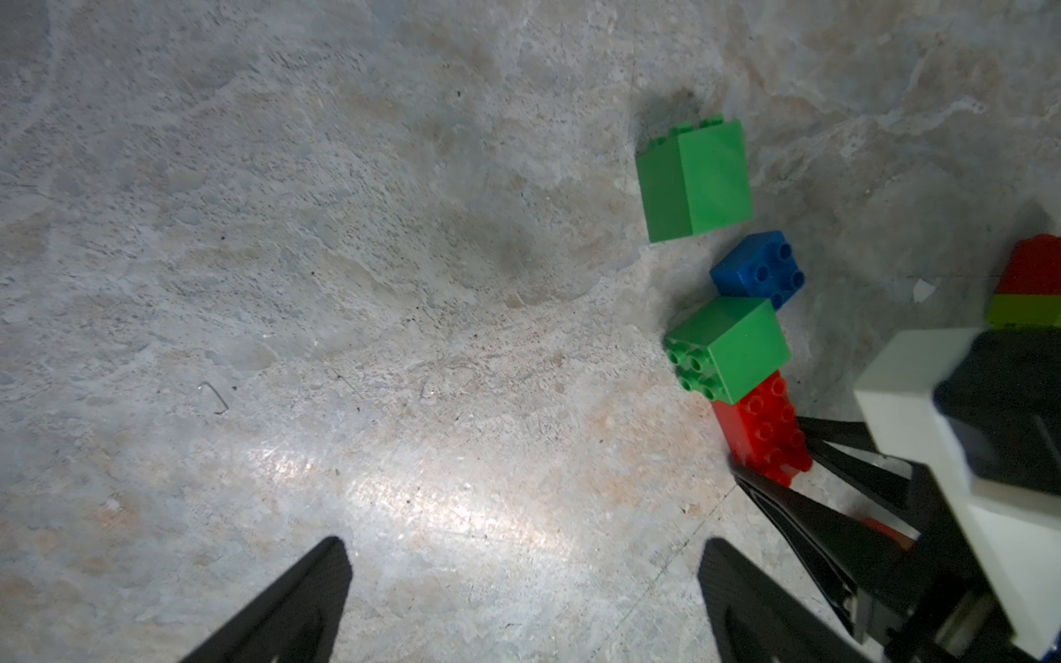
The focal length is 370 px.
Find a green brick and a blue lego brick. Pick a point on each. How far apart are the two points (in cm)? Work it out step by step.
Green brick: pixel (727, 346), depth ≈ 17.0 cm
Blue lego brick: pixel (757, 270), depth ≈ 18.0 cm
Offset across the image ≈ 4.0 cm
Depth offset = 18.0 - 17.0 = 1.0 cm
Straight-line distance = √(offset across the image² + depth offset²) = √(4.0² + 1.0²) = 4.1 cm
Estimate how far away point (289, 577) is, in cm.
7.7
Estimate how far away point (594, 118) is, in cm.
17.2
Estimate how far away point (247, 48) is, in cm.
13.5
